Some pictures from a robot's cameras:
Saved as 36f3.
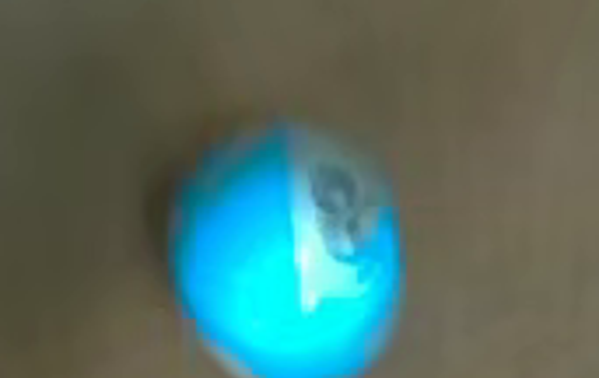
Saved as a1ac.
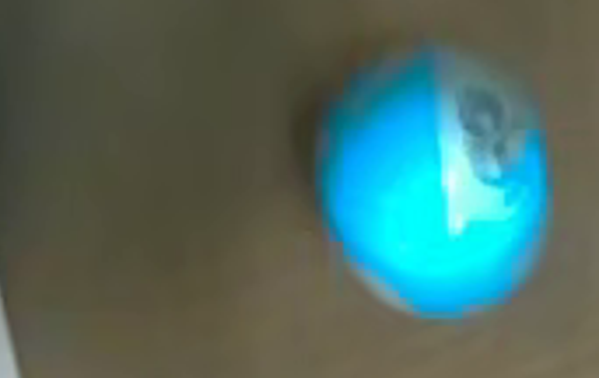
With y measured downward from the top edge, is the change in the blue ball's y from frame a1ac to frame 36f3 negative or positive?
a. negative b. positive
b.
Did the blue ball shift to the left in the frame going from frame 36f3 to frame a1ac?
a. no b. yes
a.
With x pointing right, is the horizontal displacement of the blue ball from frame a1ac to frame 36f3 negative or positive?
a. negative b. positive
a.
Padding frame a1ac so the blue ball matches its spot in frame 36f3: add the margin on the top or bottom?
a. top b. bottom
a.
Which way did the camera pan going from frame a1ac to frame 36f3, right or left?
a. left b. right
b.
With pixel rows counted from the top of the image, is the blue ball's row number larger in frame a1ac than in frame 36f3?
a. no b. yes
a.
